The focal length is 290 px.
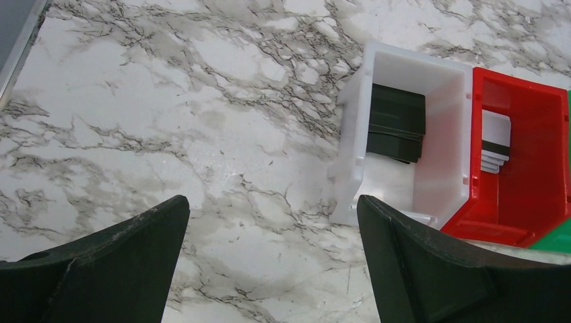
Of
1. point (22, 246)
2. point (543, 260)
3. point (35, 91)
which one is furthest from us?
point (543, 260)

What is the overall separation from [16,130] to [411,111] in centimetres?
42.4

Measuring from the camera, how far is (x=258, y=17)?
0.352 meters

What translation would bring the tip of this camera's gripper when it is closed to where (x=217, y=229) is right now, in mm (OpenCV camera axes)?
(-68, 50, 160)

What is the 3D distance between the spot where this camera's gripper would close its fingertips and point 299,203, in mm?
182

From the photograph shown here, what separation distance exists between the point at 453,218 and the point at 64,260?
32.1 centimetres

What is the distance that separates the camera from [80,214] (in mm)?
288

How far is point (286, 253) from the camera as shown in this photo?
31.8cm

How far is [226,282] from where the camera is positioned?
30.3 cm

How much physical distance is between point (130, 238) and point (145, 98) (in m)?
0.265

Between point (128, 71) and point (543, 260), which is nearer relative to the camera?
point (128, 71)

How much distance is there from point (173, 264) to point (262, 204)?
19.5 centimetres

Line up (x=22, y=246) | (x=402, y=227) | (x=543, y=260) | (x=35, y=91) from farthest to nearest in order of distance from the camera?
(x=543, y=260) → (x=35, y=91) → (x=22, y=246) → (x=402, y=227)

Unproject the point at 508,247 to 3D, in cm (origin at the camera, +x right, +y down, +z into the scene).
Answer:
(28.0, 10.6, 36.7)

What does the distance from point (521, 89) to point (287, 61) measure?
26.2 cm

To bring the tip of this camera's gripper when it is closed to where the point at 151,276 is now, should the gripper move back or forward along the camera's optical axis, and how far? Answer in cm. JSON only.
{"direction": "back", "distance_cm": 4.3}

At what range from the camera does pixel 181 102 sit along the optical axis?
0.321 m

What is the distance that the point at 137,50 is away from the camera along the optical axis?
1.053 ft

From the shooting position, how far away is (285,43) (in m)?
0.354

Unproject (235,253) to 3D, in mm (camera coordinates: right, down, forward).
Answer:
(-56, 94, 308)

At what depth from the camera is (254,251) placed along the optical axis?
31.2 centimetres

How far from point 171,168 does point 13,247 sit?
0.159 metres

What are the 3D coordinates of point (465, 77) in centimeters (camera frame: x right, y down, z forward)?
(18.3, -9.0, 29.8)

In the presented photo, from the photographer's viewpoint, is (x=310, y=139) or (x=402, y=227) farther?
(x=310, y=139)

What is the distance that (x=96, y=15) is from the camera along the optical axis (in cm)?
31.9

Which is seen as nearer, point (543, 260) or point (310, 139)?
point (310, 139)

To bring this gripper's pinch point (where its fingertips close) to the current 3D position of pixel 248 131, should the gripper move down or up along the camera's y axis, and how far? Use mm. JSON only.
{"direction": "up", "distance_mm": 56}
